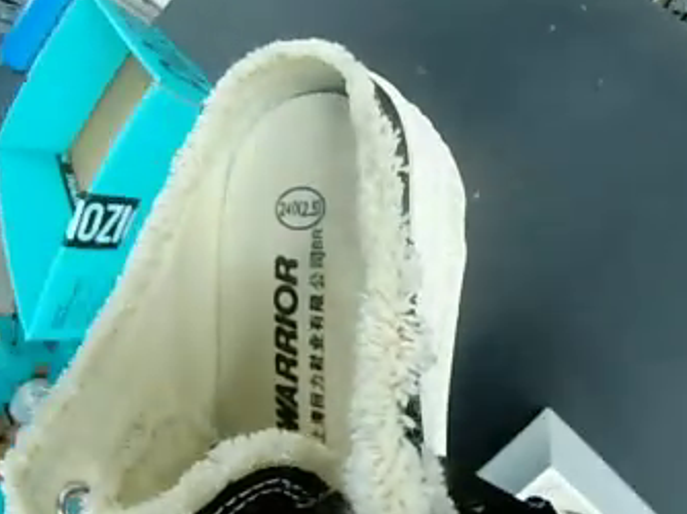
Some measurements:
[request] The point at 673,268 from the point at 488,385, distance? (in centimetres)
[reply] 17.6
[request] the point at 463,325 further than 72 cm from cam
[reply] No
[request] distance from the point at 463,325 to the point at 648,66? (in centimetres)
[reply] 28.7
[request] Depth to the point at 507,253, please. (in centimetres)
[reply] 32.2
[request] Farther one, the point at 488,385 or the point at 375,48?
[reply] point at 375,48
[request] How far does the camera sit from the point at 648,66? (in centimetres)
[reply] 28.6
